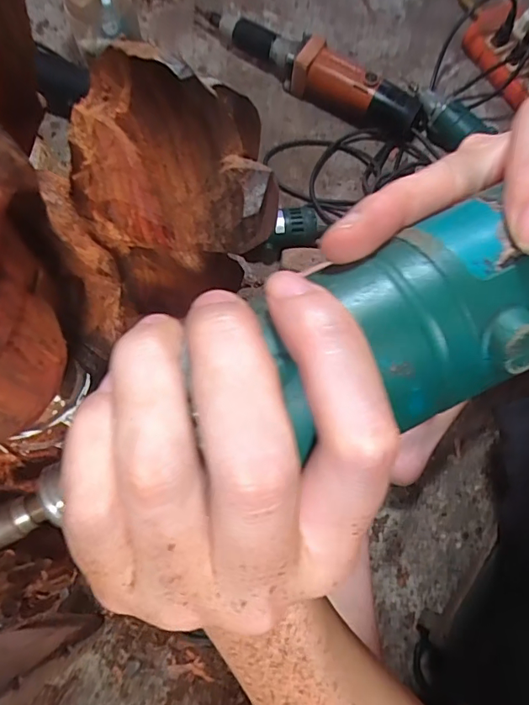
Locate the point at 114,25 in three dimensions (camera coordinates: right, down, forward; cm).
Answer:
(-22.3, -48.8, 70.3)

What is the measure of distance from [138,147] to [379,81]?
693mm

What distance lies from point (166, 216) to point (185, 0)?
884 millimetres

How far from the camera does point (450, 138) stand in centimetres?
74.6

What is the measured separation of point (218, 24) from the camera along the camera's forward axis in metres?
0.75

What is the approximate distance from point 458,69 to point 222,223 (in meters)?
0.83

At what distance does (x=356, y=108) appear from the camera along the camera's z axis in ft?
2.40

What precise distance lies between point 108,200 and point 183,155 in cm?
2.3

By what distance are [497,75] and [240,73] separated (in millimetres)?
407

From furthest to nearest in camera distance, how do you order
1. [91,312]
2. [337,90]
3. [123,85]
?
[337,90], [91,312], [123,85]

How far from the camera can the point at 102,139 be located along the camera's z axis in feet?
0.39

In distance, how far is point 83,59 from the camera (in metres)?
0.74

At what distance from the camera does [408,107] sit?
706mm

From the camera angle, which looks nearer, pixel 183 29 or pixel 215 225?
pixel 215 225

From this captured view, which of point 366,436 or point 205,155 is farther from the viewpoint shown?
point 205,155

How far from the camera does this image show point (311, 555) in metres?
0.12

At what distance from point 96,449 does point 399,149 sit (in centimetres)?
76.8

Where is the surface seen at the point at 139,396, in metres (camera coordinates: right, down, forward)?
(-0.027, 0.010, 0.102)

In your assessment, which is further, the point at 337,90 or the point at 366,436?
the point at 337,90

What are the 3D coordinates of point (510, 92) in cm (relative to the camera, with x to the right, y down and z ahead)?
(38.5, -40.9, 74.0)

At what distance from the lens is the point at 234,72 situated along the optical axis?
788 millimetres

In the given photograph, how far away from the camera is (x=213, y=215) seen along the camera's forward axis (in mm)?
130

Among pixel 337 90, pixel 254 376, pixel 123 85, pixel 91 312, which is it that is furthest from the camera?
pixel 337 90
